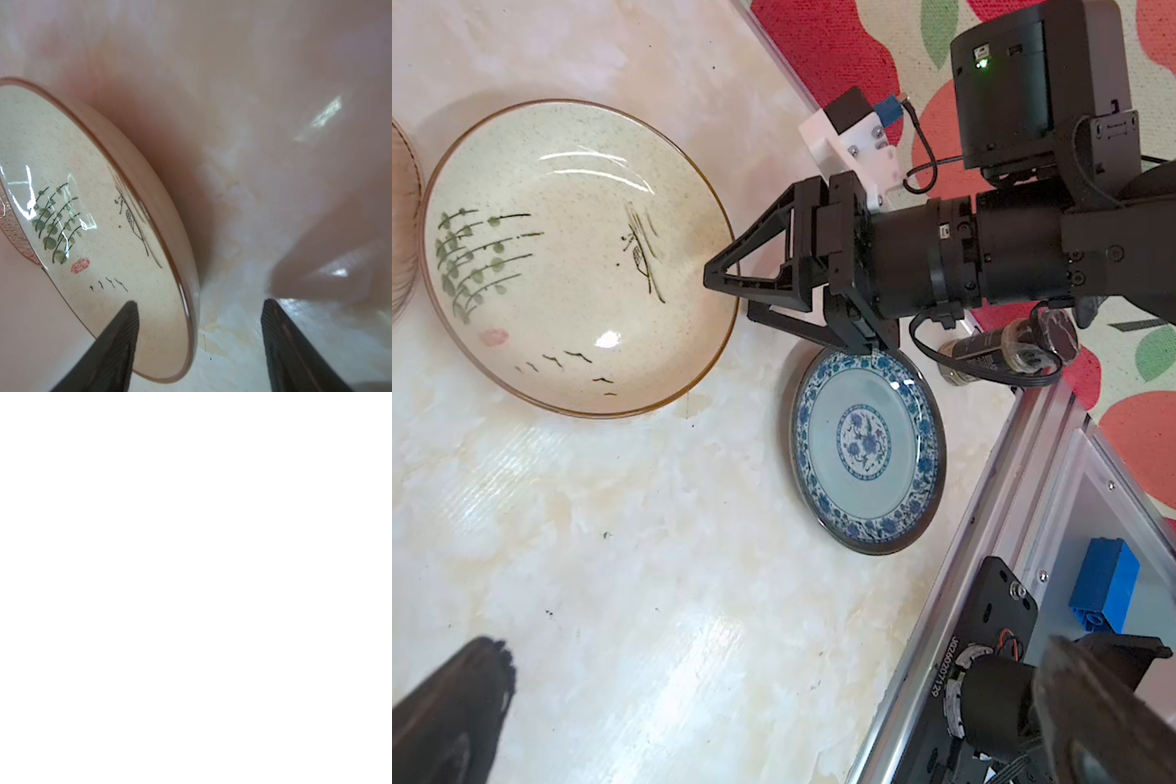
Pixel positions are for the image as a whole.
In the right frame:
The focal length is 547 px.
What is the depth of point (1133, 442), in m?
0.585
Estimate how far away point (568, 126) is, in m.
0.331
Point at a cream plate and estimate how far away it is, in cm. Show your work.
Pixel: (575, 256)
Opposite edges: (580, 102), (580, 416)
Span in the image = 416 - 102 = 314 px
Actual span ≈ 17.7 cm
Depth = focal length · actual span / span in the image = 547 · 17.7 / 314 = 30.8 cm
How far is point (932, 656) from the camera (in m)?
0.415
